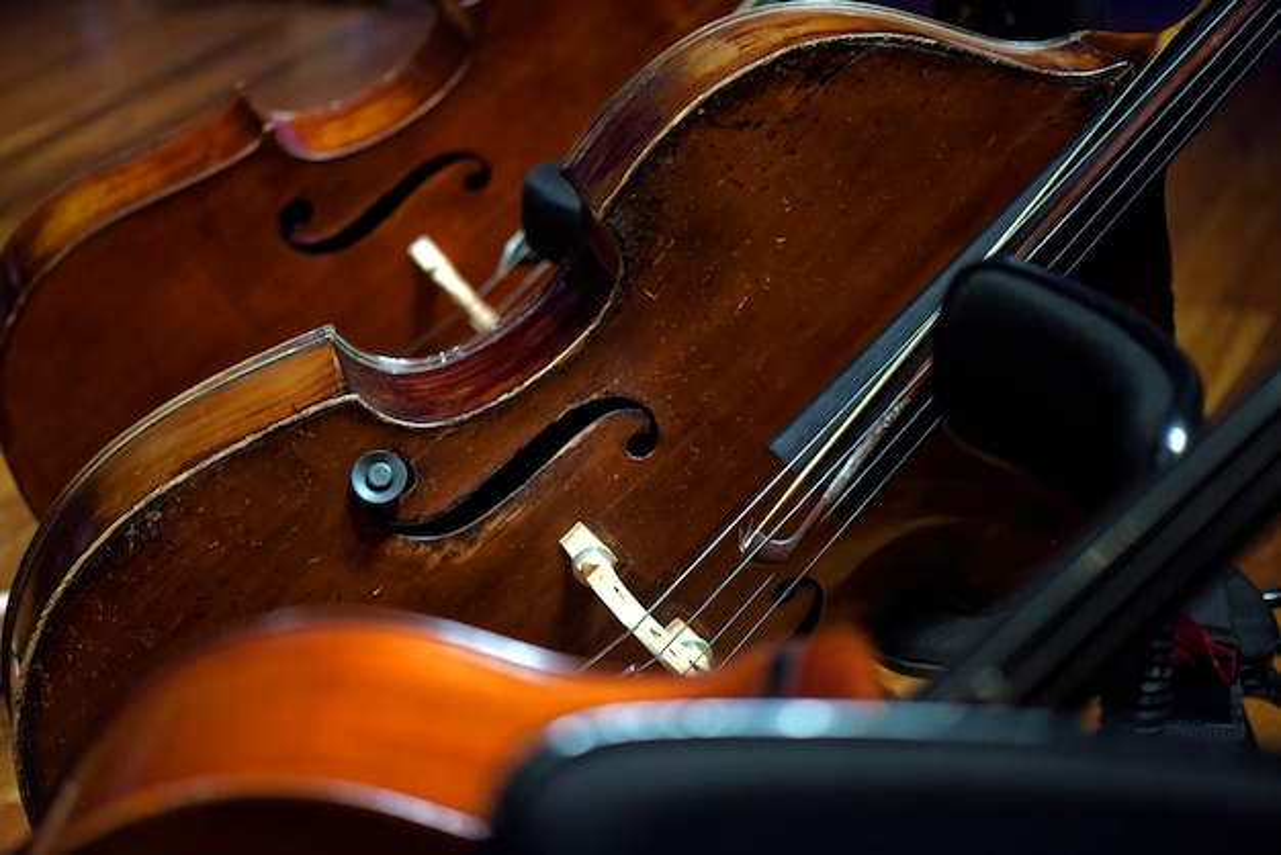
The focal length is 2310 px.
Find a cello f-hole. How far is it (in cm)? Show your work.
Pixel: (379, 207)
Opposite edges: (285, 242), (486, 162)
Span in pixels = √((486 - 285)² + (242 - 162)²) = 216 px
Physical span ≈ 16.0 cm
Depth = focal length × physical span / span in pixels = 2310 × 16.0 / 216 = 171.1 cm
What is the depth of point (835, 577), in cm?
135.7
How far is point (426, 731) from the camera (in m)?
0.928
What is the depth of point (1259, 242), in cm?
219.6
